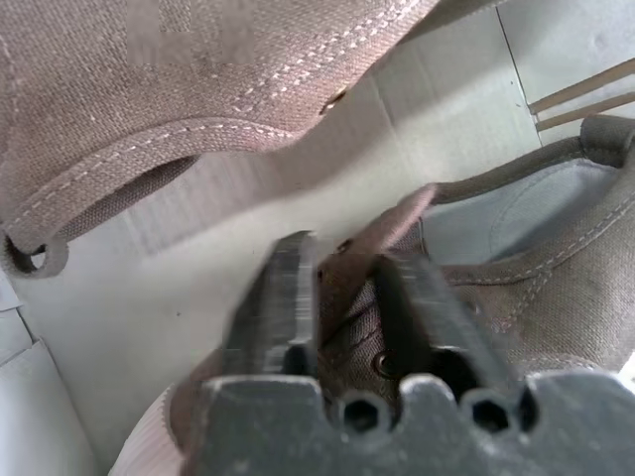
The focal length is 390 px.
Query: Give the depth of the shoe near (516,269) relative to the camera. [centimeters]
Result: Depth: 9.5 centimeters.
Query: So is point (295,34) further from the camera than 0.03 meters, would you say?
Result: yes
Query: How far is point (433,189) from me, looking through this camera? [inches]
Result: Close to 5.5 inches.
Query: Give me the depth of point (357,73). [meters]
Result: I'd say 0.086 meters.
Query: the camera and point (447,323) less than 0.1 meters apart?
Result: yes
